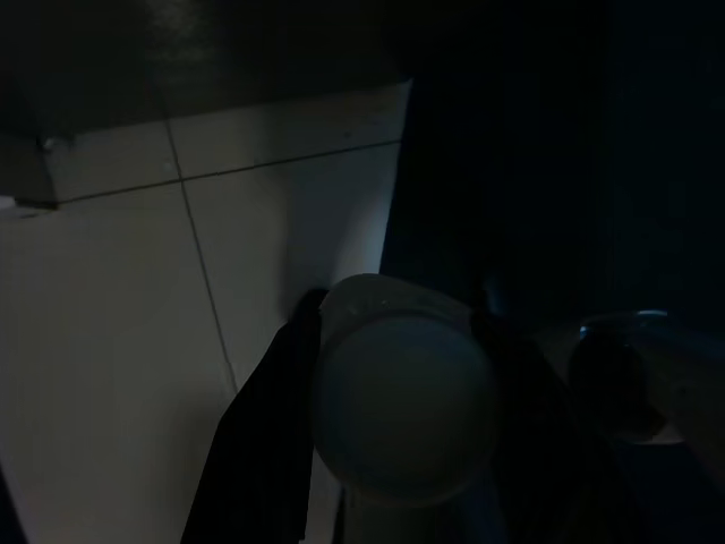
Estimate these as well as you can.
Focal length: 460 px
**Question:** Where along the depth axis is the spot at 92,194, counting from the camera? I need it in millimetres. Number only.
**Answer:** 550

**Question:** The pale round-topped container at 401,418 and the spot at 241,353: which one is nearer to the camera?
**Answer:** pale round-topped container at 401,418

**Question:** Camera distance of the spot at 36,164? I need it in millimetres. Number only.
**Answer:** 533

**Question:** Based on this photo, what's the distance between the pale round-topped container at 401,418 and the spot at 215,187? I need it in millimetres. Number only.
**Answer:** 550

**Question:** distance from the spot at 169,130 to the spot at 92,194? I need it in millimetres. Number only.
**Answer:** 122

